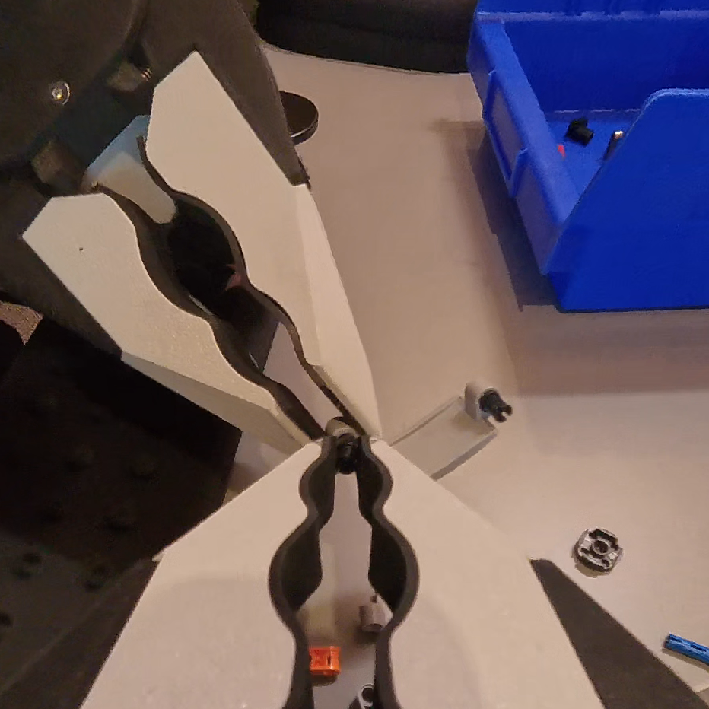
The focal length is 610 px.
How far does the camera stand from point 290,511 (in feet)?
0.333

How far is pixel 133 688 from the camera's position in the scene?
0.065m

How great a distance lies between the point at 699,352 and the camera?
296mm

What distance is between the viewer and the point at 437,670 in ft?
0.226

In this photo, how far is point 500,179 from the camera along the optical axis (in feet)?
1.296

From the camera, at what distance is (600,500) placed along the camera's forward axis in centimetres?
23.5

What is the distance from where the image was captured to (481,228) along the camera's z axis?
0.360 m

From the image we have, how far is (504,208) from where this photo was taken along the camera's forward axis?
0.374 m

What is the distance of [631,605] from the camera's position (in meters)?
0.203
